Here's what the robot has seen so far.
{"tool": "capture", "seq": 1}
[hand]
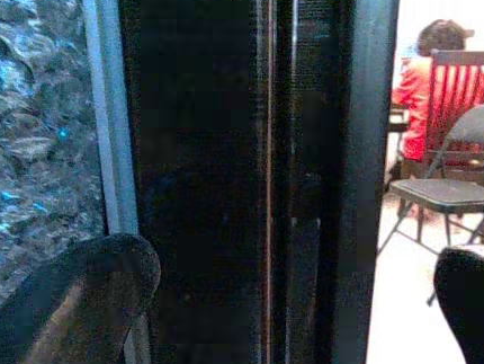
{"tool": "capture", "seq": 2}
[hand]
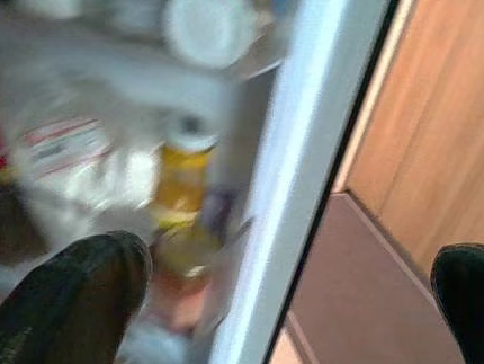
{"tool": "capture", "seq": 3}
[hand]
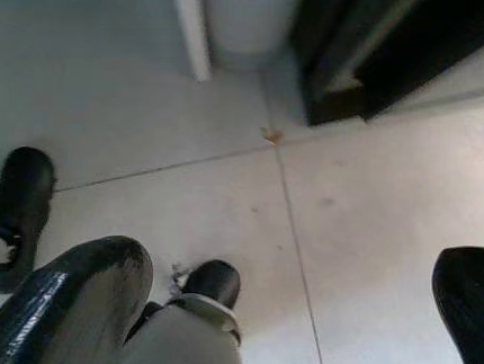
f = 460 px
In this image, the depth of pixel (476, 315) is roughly 83 millimetres.
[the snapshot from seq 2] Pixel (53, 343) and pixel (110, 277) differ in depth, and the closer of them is pixel (53, 343).
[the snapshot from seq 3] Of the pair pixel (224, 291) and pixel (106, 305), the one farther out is pixel (224, 291).
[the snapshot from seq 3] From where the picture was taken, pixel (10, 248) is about 574 millimetres away.
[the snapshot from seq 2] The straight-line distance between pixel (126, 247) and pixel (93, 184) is 316 millimetres.
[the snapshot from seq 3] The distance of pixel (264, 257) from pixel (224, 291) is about 81 millimetres.
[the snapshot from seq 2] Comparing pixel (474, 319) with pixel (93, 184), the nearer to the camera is pixel (474, 319).
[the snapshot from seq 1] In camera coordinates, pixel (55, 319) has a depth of 63 millimetres.
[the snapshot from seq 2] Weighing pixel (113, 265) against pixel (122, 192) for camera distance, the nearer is pixel (113, 265).
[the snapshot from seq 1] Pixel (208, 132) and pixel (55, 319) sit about 64 millimetres from each other.
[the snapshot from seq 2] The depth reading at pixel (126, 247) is 91 millimetres.
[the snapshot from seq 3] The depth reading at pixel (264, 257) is 635 millimetres.
